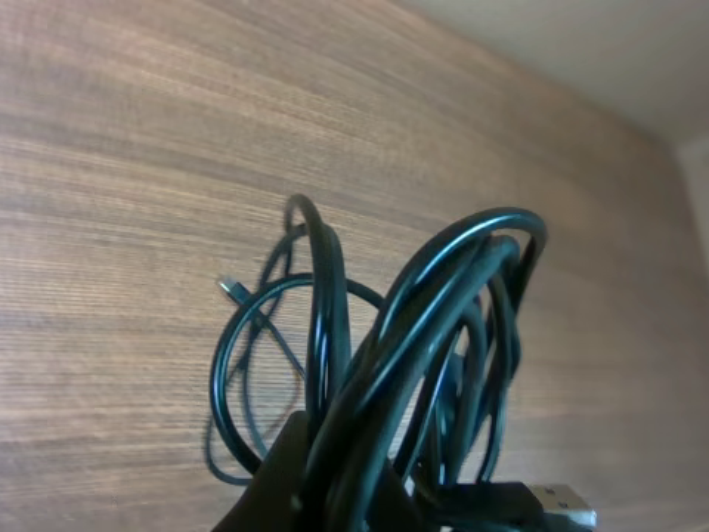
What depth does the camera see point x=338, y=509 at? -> Approx. 0.063 m
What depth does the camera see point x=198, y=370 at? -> Approx. 0.265 m
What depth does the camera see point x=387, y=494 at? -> Approx. 0.062 m
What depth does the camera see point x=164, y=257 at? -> Approx. 0.272 m
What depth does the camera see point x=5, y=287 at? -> Approx. 0.223 m
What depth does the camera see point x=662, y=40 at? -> Approx. 0.558 m
